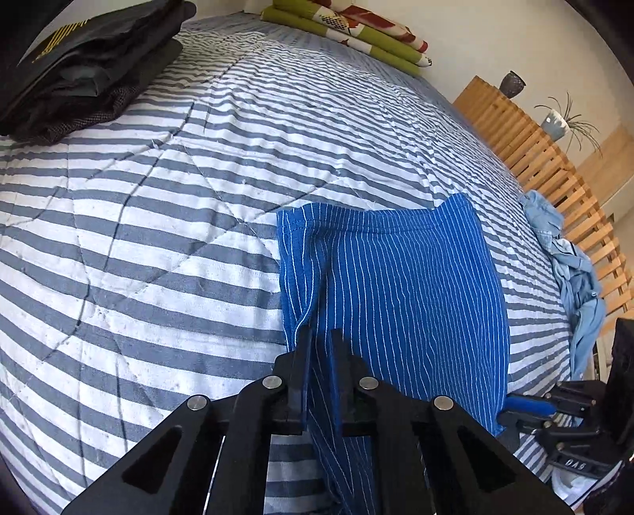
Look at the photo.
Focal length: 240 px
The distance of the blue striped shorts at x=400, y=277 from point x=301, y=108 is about 0.230 metres.
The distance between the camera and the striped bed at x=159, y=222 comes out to 0.126 metres.
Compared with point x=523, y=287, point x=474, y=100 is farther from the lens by 0.585 metres.
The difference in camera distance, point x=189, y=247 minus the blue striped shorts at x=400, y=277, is -0.040 metres.
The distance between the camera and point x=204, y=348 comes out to 0.109 metres.
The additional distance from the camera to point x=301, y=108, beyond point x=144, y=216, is 0.125 metres.
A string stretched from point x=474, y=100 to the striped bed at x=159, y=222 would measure 1.487 metres.
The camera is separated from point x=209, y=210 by 0.143 metres.
